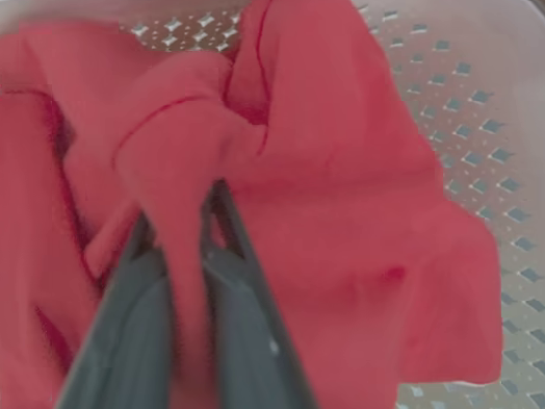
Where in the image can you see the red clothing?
(341, 183)

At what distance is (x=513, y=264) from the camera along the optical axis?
0.740 feet

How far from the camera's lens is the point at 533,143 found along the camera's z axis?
8.42 inches

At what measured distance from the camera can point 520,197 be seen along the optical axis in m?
0.223

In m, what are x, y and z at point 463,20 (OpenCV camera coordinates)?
(0.075, -0.073, 0.209)

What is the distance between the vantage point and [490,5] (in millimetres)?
198

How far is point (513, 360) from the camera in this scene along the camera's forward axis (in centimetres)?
22.9

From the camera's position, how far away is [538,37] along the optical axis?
0.643 ft

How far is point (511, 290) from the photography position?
0.743 ft

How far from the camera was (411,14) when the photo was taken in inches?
8.53
